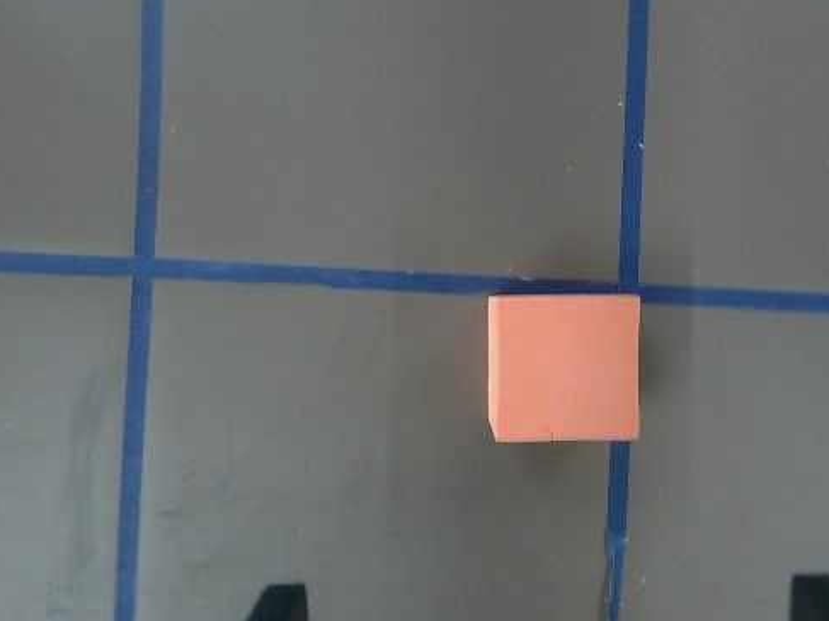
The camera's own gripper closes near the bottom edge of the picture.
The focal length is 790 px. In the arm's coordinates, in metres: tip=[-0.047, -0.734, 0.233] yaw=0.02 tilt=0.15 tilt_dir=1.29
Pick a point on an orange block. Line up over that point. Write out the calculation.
Orange block: pixel (562, 351)
Where the gripper would land: (493, 451)
Gap right in the image ≈ 0.026 m
Gap up in the image ≈ 0.048 m
Image right, in the arm's axes = (cos(yaw), sin(yaw)) = (cos(0.02), sin(0.02)) = (1.000, 0.020)
Image up, in the arm's axes = (-sin(yaw), cos(yaw)) = (-0.020, 1.000)
Move = gap right × image right + gap up × image up = 0.026 × (1.000, 0.020) + 0.048 × (-0.020, 1.000) = (0.025, 0.049) m
New position = tip + move = (-0.047, -0.734) + (0.025, 0.049) = (-0.022, -0.685) m
Length of the move = √(0.025² + 0.049²) = 0.055 m
Lined up already (within 0.02 m)? 0.055 ≥ 0.02, so no
